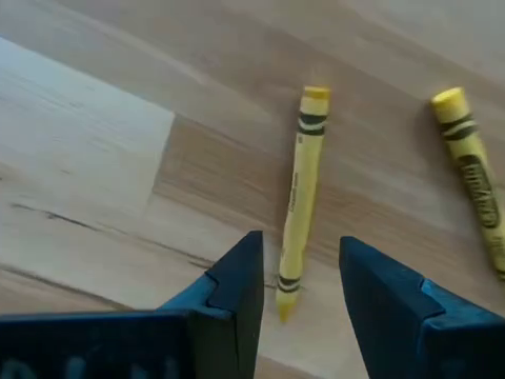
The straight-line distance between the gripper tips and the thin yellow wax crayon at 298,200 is 2cm.
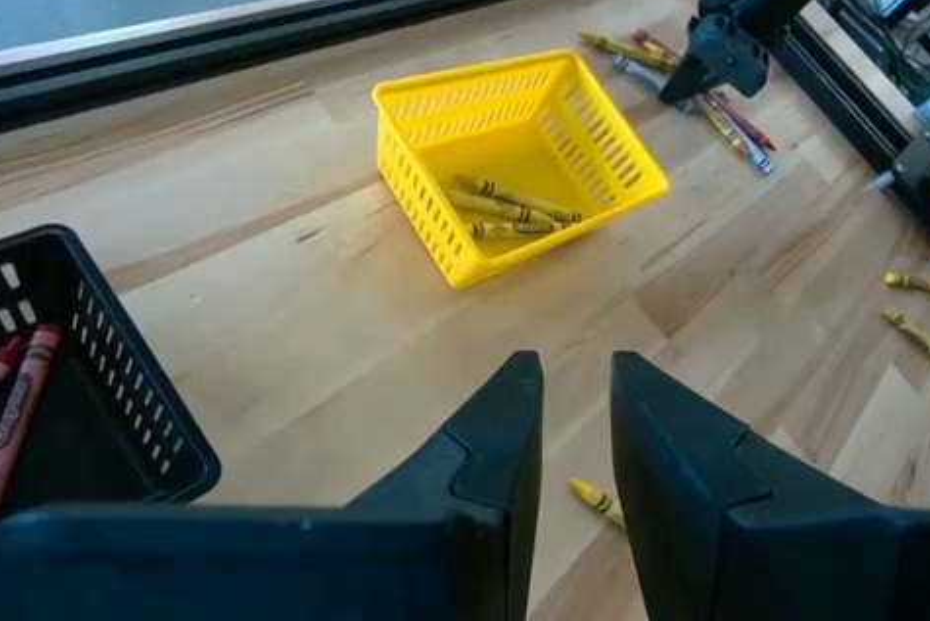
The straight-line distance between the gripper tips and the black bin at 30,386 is 24cm.
